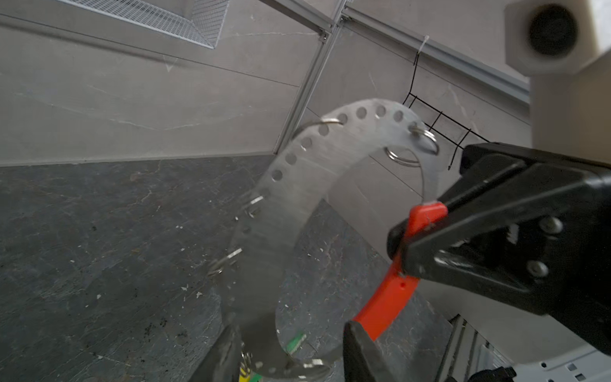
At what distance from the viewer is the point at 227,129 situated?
0.759 meters

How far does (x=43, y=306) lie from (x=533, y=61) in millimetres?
506

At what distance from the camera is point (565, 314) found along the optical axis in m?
0.128

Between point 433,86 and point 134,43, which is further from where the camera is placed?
point 433,86

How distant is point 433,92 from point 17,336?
855 millimetres

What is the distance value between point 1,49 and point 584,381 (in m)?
0.897

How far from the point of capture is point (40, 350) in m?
0.280

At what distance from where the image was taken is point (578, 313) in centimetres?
12.3

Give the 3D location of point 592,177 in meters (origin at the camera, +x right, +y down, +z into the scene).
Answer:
(0.116, -0.005, 0.111)

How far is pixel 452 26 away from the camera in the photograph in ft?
2.099

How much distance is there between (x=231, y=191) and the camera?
0.659 m

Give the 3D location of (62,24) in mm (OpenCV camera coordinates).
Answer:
(-391, -249, 398)

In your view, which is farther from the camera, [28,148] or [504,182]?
[28,148]

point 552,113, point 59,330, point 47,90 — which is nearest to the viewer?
point 552,113

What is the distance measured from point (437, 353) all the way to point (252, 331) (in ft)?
1.975

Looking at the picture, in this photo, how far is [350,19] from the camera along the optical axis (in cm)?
77.6

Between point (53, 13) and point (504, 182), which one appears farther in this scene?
point (53, 13)

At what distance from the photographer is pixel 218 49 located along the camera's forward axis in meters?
0.605

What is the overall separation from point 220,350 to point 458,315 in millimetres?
803

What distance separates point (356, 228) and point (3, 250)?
0.783 metres

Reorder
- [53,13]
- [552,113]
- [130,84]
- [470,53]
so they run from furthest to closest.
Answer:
1. [470,53]
2. [130,84]
3. [53,13]
4. [552,113]

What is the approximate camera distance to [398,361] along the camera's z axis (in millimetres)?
503

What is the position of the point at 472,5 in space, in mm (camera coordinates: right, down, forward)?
(378, -394, 613)
